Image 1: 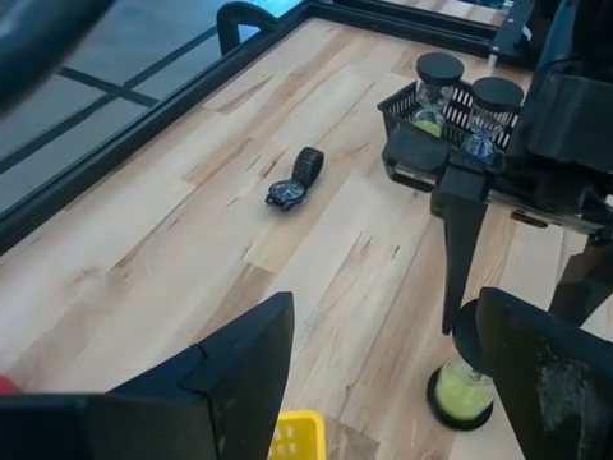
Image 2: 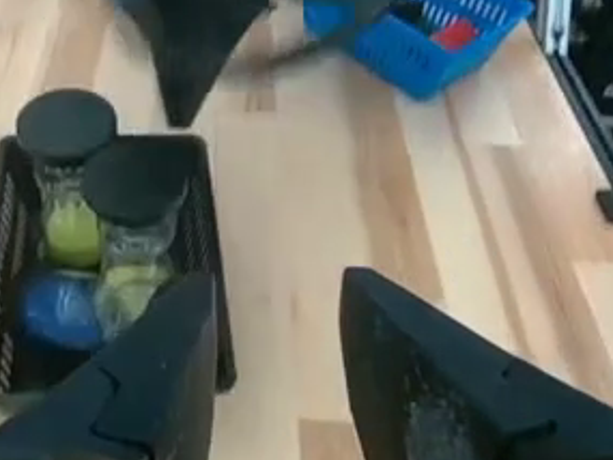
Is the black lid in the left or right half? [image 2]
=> left
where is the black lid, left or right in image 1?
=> right
